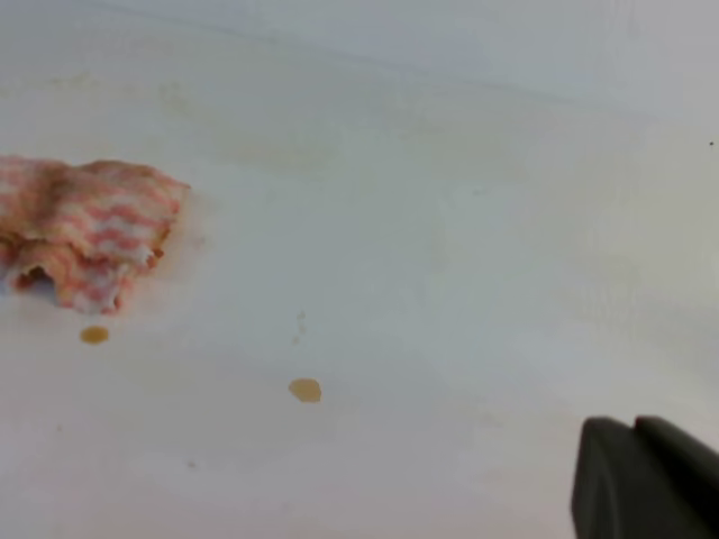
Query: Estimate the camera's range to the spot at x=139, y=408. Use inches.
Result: 11.1 in
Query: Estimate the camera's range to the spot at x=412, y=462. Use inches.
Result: 11.2 in
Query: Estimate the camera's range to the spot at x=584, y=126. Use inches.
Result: 21.4 in
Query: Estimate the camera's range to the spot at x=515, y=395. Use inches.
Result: 12.6 in
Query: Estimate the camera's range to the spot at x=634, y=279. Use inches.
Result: 15.9 in
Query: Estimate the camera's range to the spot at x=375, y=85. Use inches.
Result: 21.1 in
